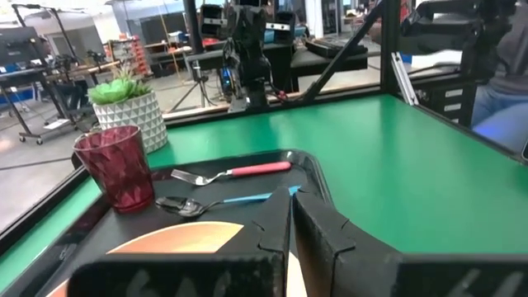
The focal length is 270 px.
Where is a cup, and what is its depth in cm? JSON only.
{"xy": [109, 149], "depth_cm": 38.5}
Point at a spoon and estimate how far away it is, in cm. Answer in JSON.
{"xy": [184, 206], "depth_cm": 38.2}
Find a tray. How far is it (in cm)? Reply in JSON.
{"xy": [101, 229], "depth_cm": 40.3}
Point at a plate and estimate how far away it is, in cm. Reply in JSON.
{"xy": [200, 236], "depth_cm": 31.5}
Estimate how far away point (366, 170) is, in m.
0.431
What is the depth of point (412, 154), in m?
0.450
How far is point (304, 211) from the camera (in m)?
0.080
